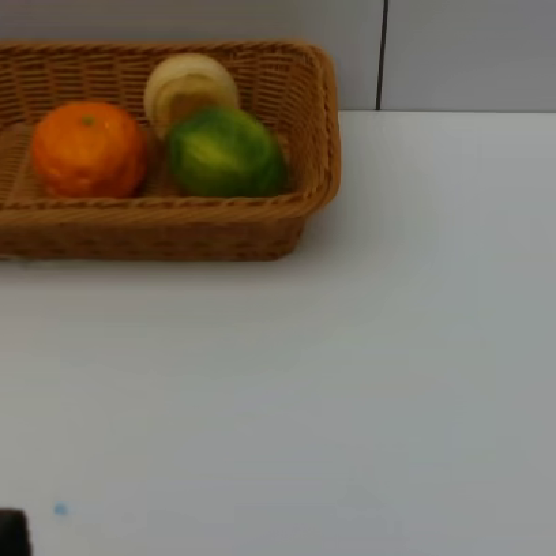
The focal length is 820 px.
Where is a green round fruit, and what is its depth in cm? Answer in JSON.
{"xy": [222, 156], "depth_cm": 51.3}
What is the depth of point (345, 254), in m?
0.550
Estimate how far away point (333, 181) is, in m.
0.488
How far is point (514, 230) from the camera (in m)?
0.567
